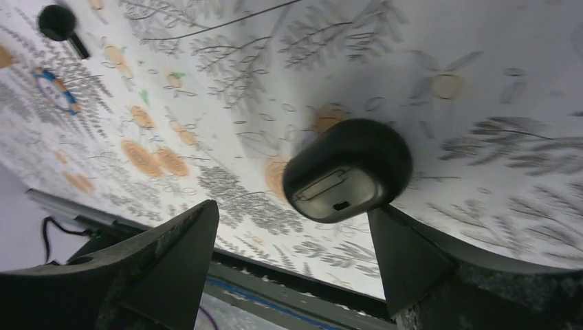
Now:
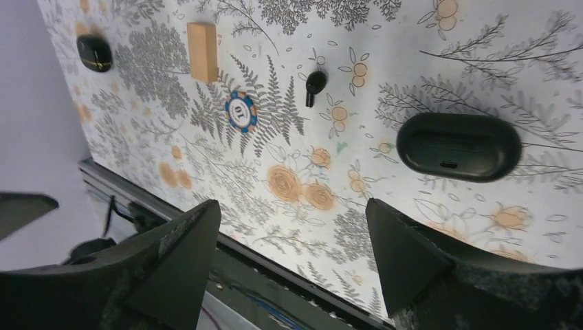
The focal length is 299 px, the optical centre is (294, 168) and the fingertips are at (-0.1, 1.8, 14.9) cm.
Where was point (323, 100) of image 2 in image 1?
[92, 44]
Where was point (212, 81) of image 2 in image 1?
[11, 65]
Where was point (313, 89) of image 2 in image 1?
[54, 34]
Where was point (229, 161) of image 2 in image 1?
[93, 150]
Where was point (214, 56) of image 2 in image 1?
out of view
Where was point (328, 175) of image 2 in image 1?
[161, 135]
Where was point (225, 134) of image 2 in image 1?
[68, 123]
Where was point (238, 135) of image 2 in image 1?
[76, 119]
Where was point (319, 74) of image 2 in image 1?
[51, 10]
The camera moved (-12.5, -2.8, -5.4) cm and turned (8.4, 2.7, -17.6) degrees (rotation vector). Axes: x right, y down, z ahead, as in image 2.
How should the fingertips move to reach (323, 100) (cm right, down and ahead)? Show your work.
Same point in image 1: (92, 44)
Lens distortion: small
Without the rotation = (92, 44) rotated by (-8.4, -2.7, 17.6) degrees = (124, 35)
Parallax in x = 124 − 323 = -199 px
Pixels from centre = 124 − 294 = -170 px
Depth = (focal length × move right − pixels from centre × move ahead) / parallax = (299 × (-12.5) − (-170) × (-5.4)) / (-199) = (-3737.5 − 918) / (-199) = -4655.5 / (-199) = 23.4 cm
Right of the camera = (x − centre x) × depth / focal length = (323 − 294) × 23.4 / 299 = 2.3 cm
Down from the camera = (y − centre y) × depth / focal length = (100 − 168) × 23.4 / 299 = -5.3 cm
From the fingertips = (right, down, depth) − fingertips = (2.3, -5.3, 23.4) − (-0.1, 1.8, 14.9) = (2.4, -7.1, 8.5) cm
Would closing now pinch that exact spot? no
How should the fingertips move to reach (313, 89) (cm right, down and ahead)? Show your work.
Same point in image 1: (54, 34)
Lens distortion: small
Without the rotation = (54, 34) rotated by (-8.4, -2.7, 17.6) degrees = (92, 15)
Parallax in x = 92 − 313 = -221 px
Pixels from centre = 92 − 294 = -202 px
Depth = (focal length × move right − pixels from centre × move ahead) / parallax = (299 × (-12.5) − (-202) × (-5.4)) / (-221) = (-3737.5 − 1090.8) / (-221) = -4828.3 / (-221) = 21.8 cm
Right of the camera = (x − centre x) × depth / focal length = (313 − 294) × 21.8 / 299 = 1.4 cm
Down from the camera = (y − centre y) × depth / focal length = (89 − 168) × 21.8 / 299 = -5.8 cm
From the fingertips = (right, down, depth) − fingertips = (1.4, -5.8, 21.8) − (-0.1, 1.8, 14.9) = (1.5, -7.6, 6.9) cm
Would closing now pinch that exact spot? no
